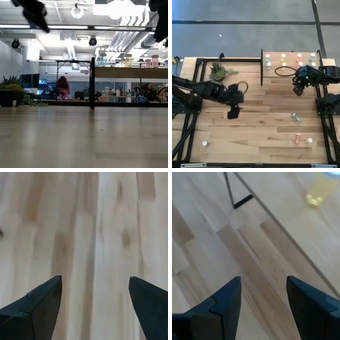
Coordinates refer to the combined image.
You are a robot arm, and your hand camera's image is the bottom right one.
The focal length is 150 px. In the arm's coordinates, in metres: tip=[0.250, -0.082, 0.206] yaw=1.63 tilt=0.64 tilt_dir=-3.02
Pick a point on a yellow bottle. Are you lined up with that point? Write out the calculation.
Yellow bottle: pixel (323, 188)
Spot straight below the gripper: (261, 293)
Error right in the image ≈ 0.073 m
Error up in the image ≈ 0.118 m
Image right, in the arm's axes = (cos(yaw), sin(yaw)) = (cos(1.63), sin(1.63)) = (-0.059, 0.998)
Image up, in the arm's axes = (-sin(yaw), cos(yaw)) = (-0.998, -0.059)
Move = error right · image right + error up · image up = 0.073 · (-0.059, 0.998) + 0.118 · (-0.998, -0.059) = (-0.122, 0.066) m
Goal = tip + move = (0.250, -0.082) + (-0.122, 0.066) = (0.128, -0.016) m
Length of the move = √((-0.122)² + 0.066²) = 0.139 m
Lined up (within 0.02 m)? 0.139 ≥ 0.02, so no
